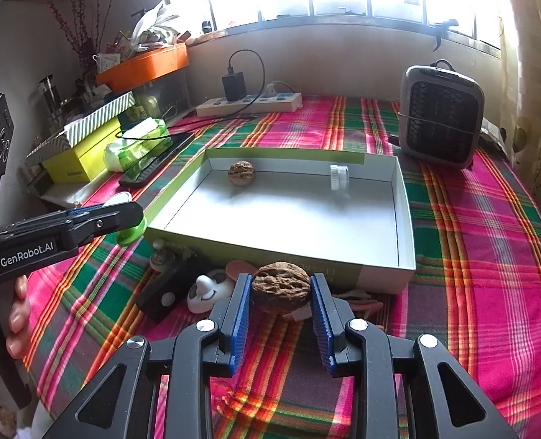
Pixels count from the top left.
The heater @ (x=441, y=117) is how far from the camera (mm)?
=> Depth: 215 mm.
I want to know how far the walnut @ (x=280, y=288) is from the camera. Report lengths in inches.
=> It's about 4.2 in away.
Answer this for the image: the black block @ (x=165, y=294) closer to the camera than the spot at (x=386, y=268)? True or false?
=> false
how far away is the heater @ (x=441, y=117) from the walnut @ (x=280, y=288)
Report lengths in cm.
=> I get 28.3 cm.
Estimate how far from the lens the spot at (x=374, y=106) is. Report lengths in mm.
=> About 457 mm.
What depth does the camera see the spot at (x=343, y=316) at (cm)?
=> It's about 8.3 cm away.
